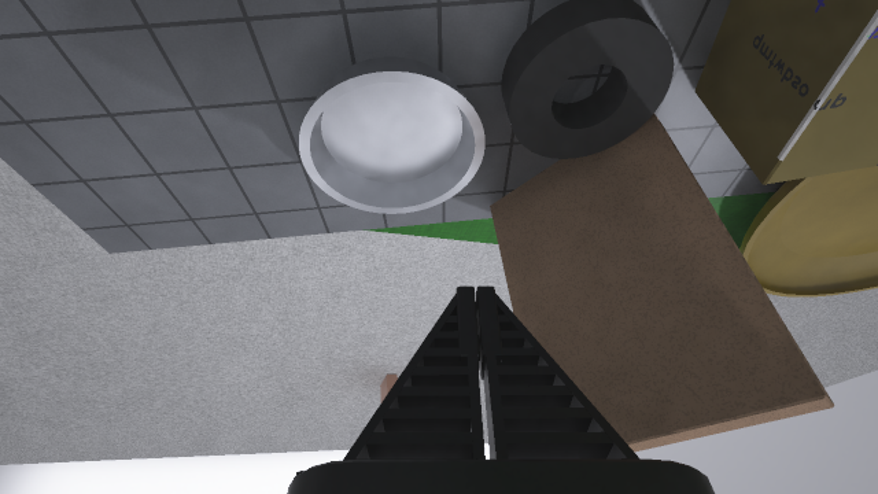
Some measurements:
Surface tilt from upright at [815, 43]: 0 deg
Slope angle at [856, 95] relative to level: 0 deg
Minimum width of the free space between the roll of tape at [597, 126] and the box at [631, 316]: 6 millimeters
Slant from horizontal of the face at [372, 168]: 0 deg
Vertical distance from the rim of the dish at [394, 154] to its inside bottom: 15 millimeters
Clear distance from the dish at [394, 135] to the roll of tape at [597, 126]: 12 millimeters
